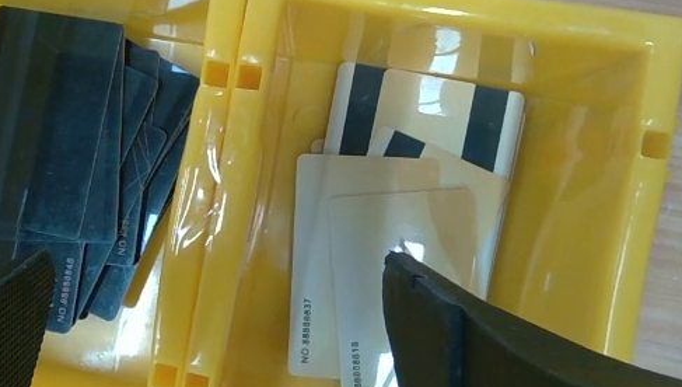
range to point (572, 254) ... 200 millimetres
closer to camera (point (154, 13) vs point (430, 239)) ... Point (154, 13)
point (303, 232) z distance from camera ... 239 millimetres
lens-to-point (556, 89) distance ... 226 millimetres
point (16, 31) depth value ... 220 millimetres
